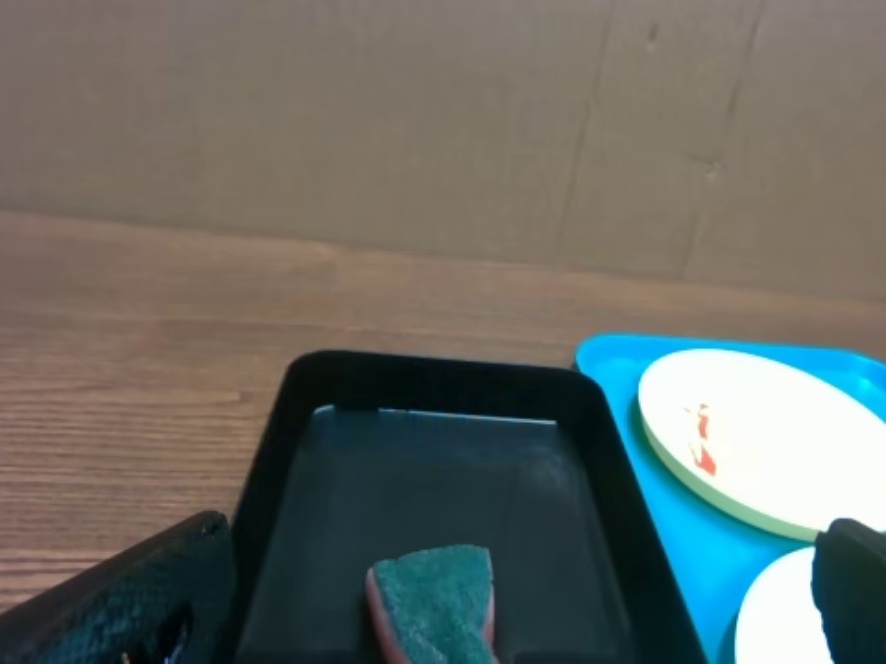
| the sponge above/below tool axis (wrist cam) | down 130 mm |
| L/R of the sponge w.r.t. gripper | left |
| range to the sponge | 246 mm |
